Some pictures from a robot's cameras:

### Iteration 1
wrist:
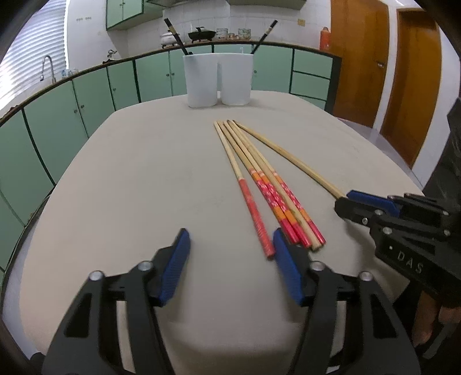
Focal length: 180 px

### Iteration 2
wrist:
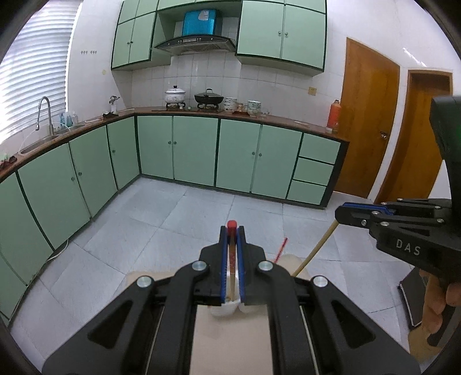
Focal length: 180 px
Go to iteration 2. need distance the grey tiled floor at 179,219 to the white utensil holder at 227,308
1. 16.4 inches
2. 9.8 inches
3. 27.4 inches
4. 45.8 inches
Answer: 4.
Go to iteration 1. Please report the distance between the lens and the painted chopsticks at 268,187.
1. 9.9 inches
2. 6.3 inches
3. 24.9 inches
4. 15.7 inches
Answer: 2.
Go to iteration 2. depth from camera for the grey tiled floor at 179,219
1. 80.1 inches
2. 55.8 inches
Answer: 2.
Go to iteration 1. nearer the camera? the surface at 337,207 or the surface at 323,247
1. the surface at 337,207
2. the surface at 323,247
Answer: 2.
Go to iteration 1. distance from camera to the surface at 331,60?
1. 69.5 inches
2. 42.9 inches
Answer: 2.
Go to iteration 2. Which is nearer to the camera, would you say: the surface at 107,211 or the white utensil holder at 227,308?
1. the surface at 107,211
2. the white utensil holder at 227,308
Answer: 2.
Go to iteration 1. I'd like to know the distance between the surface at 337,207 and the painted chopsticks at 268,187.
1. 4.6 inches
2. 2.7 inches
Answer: 2.
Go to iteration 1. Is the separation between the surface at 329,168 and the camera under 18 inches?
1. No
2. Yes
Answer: 2.
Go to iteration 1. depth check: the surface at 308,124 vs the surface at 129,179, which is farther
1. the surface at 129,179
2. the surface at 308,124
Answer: 2.
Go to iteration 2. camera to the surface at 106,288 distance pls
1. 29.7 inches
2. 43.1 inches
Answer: 1.
